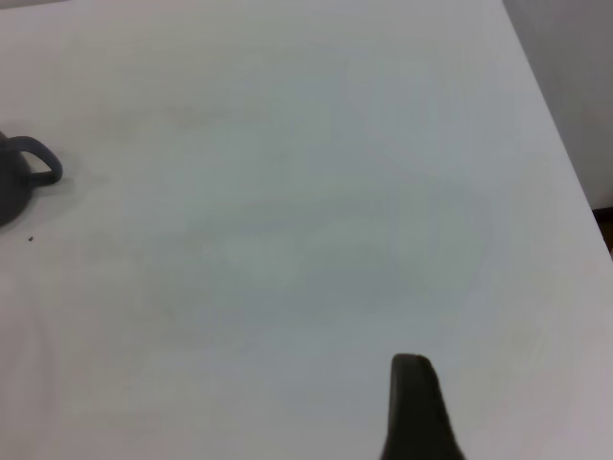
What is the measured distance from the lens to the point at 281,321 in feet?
1.631

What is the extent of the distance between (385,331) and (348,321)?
0.106 feet

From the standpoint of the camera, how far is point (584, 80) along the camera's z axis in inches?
35.13

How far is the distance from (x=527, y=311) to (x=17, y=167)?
474 mm

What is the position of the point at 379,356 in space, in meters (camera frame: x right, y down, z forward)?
(0.065, 0.100, 0.481)

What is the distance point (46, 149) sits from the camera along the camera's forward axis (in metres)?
0.550

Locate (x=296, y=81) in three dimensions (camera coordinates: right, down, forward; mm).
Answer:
(-5, -166, 631)

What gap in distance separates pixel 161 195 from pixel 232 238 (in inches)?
3.34

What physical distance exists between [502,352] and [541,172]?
7.60 inches

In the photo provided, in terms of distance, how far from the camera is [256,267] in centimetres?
52.3

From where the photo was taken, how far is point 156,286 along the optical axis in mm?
515

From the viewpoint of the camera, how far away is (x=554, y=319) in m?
0.496

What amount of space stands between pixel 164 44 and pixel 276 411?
429 mm

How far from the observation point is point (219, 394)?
0.467 m

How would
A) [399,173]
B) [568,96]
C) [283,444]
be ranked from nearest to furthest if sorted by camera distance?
1. [283,444]
2. [399,173]
3. [568,96]

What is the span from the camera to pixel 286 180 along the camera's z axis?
1.865 ft

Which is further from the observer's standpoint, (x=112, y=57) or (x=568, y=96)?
(x=568, y=96)

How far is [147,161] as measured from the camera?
1.909 feet

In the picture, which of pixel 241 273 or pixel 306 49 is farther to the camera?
pixel 306 49

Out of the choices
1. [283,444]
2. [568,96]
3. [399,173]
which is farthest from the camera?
[568,96]

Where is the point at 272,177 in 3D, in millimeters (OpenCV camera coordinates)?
(-28, -56, 571)

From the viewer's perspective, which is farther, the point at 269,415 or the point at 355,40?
the point at 355,40

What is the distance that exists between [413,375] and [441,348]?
0.390 metres
